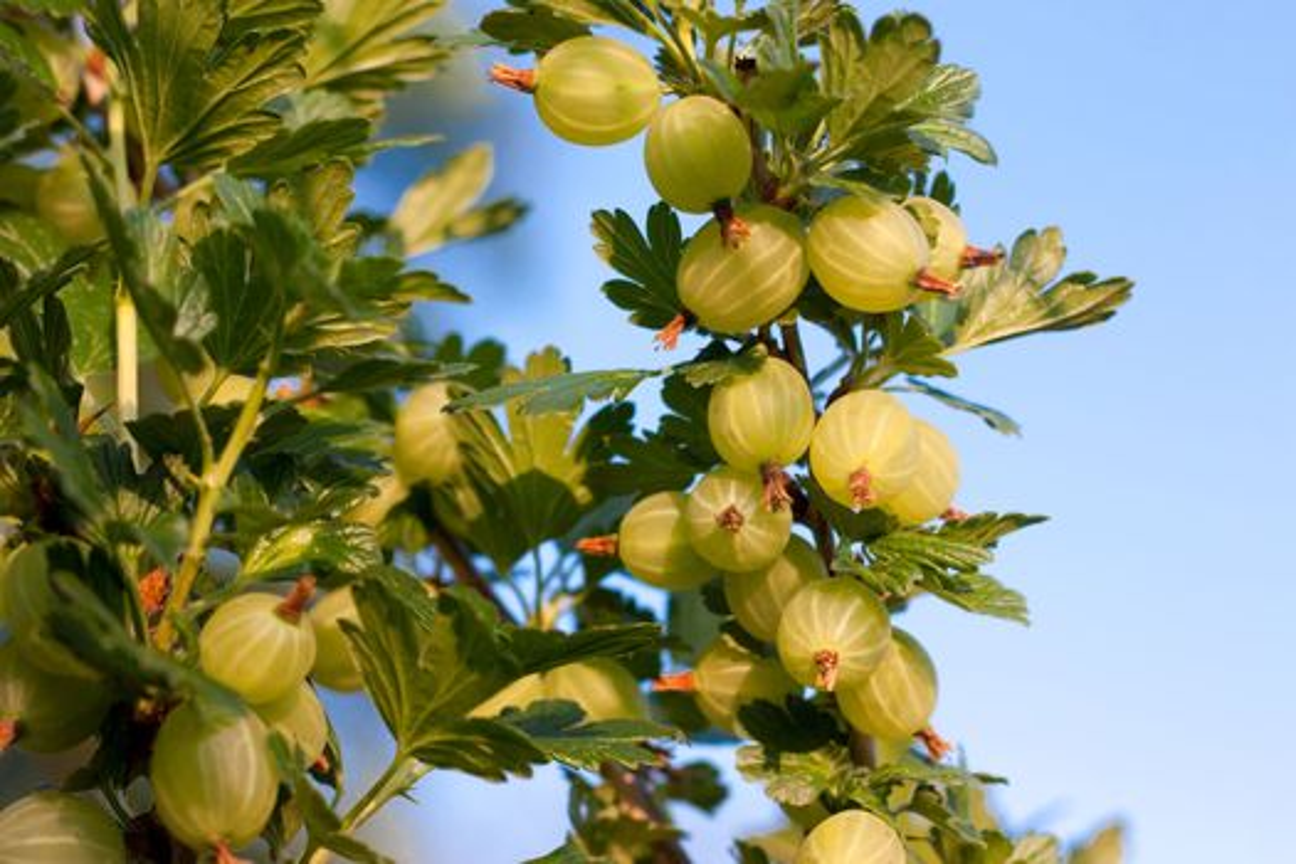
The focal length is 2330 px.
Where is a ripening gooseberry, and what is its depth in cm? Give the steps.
Location: (213, 778)
Opposite edges: (191, 704), (233, 847)
Span in the image = sqrt((233 - 191)^2 + (847 - 704)^2) = 149 px
Physical span: about 1.9 cm
Distance = focal length * physical span / span in the image = 2330 * 1.9 / 149 = 29.7 cm
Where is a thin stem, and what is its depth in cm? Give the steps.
Location: (216, 492)
Opposite edges: (159, 645), (280, 332)
Span in the image = sqrt((280 - 159)^2 + (645 - 332)^2) = 336 px
Physical span: about 4.5 cm
Distance = focal length * physical span / span in the image = 2330 * 4.5 / 336 = 31.2 cm
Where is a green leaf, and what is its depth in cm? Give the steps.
Location: (1025, 297)
Opposite edges: (929, 319), (1131, 282)
Span in the image = sqrt((1131 - 929)^2 + (319 - 282)^2) = 205 px
Physical span: about 3.4 cm
Distance = focal length * physical span / span in the image = 2330 * 3.4 / 205 = 38.6 cm
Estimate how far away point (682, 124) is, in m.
0.34
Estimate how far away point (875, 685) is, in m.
0.35
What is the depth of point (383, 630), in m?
0.31
